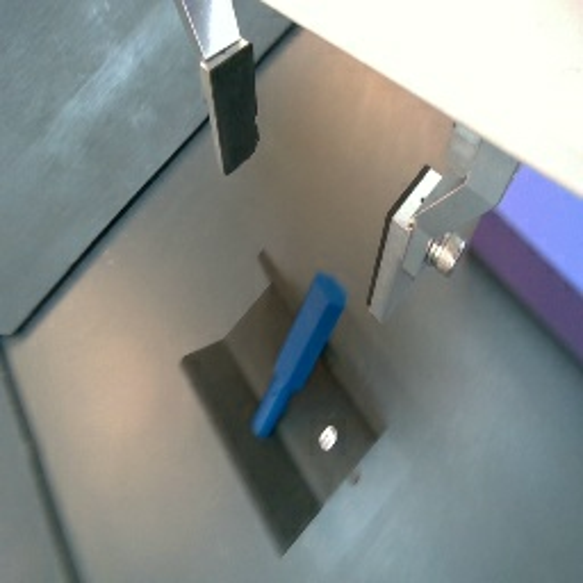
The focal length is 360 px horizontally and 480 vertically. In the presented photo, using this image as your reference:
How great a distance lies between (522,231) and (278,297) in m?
0.17

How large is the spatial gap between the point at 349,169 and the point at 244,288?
117 mm

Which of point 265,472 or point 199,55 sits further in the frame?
point 265,472

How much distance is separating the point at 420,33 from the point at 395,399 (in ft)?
0.72

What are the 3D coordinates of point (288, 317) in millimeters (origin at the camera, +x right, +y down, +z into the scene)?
(2, 16, 278)

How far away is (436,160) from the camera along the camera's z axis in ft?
0.95

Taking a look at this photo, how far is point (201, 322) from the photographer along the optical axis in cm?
30.0

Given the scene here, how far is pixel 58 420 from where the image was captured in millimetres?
307

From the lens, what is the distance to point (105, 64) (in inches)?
12.24

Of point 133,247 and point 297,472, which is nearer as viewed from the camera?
point 297,472

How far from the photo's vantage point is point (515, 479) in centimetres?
22.7

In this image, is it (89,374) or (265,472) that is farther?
(89,374)

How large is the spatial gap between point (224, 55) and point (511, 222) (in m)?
0.18

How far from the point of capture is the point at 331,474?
0.801 ft

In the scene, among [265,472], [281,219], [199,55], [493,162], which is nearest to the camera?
[493,162]

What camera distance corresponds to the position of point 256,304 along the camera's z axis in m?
0.29

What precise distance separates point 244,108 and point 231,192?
0.17 meters

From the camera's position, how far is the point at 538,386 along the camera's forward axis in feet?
0.78

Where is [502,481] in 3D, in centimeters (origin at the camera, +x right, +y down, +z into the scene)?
(14.1, 9.3, 22.8)

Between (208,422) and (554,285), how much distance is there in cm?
24.5

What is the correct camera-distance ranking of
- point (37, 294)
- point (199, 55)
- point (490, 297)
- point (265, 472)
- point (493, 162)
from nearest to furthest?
point (493, 162) → point (199, 55) → point (265, 472) → point (490, 297) → point (37, 294)

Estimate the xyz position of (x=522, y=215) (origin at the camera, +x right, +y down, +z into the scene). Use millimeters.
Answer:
(144, -34, 213)

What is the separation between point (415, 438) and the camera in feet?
0.80
